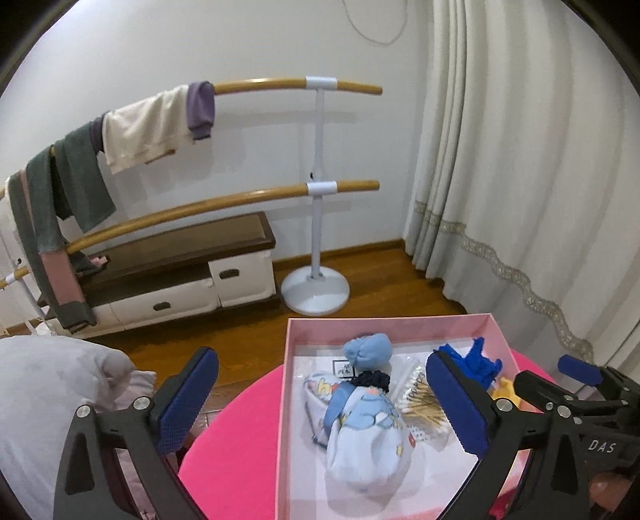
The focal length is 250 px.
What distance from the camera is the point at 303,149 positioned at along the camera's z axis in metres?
1.057

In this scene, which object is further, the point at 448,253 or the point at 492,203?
the point at 448,253

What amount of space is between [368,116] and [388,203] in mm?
552

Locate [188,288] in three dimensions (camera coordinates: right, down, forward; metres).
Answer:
(-0.513, 0.043, 0.902)

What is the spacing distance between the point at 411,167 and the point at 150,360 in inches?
70.03

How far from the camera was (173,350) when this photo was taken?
1066 mm

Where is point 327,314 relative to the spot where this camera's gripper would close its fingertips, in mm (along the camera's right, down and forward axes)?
(49, 147, 1095)

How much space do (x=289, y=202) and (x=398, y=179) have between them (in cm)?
65.6

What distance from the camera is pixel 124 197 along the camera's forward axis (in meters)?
0.881

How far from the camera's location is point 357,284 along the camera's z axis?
4.743ft

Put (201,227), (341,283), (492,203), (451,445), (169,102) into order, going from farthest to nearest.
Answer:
(341,283) > (201,227) > (492,203) > (169,102) > (451,445)

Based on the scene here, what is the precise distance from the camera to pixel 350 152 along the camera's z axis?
1.137 meters

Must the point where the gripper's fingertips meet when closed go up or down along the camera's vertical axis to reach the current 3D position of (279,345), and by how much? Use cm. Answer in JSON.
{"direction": "down", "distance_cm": 28.0}

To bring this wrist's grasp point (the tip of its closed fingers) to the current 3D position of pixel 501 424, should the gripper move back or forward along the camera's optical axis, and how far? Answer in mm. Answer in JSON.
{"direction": "back", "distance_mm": 80}

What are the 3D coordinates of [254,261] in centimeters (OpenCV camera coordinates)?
(-24.2, -6.0, 94.9)

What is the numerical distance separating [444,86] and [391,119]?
1.219 feet

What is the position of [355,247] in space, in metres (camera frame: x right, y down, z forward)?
(0.246, -0.191, 1.572)

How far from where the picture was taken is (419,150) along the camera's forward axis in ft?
4.022

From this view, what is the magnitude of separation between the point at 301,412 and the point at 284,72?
1131 mm

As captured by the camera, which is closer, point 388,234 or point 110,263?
point 110,263

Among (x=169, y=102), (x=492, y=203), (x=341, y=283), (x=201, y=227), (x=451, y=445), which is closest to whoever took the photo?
(x=451, y=445)

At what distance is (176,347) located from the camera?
3.544ft

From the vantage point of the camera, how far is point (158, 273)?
91.1 cm

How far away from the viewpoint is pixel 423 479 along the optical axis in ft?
0.512

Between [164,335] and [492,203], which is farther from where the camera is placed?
[164,335]

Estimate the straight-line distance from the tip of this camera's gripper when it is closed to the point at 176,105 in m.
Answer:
0.781

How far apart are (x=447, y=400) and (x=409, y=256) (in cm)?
171.7
